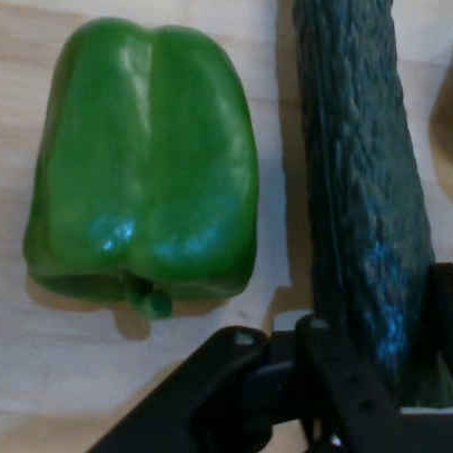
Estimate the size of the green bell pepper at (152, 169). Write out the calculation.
True size ≈ 8.2 cm
Edges: (130, 303), (176, 26)
Size in pixels = √((176 - 130)² + (303 - 26)²) = 281 px
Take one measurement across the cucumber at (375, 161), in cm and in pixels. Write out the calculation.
True size ≈ 2.9 cm
Edges: (308, 172), (413, 156)
Size in pixels = √((413 - 308)² + (172 - 156)²) = 106 px
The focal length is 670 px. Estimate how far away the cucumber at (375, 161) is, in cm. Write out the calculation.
Distance from the camera = focal length × true size / size in pixels = 670 × 2.9 / 106 = 18.3 cm
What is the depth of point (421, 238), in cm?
17.9
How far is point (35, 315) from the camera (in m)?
0.224
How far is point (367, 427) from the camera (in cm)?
9.8
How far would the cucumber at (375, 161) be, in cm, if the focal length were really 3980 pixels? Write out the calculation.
Distance from the camera = focal length × true size / size in pixels = 3980 × 2.9 / 106 = 108.9 cm
